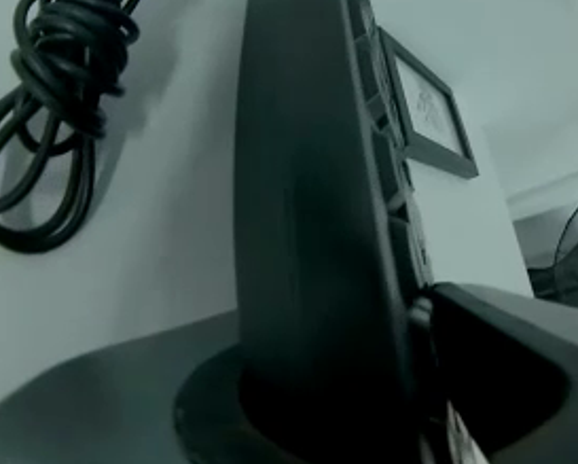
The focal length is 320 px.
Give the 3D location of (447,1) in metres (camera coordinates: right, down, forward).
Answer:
(0.120, -0.182, 0.187)

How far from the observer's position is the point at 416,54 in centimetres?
26.1

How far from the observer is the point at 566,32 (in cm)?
20.0

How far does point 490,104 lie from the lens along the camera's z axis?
362 mm

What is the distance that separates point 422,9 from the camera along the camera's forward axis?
201 millimetres

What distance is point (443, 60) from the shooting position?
268 mm

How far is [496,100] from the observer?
34.7 cm

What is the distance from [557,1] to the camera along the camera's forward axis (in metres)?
0.162

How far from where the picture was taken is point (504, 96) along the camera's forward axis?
336mm

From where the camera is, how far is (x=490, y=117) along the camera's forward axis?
40.0cm

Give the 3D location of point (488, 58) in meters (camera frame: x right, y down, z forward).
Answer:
(0.207, -0.178, 0.258)
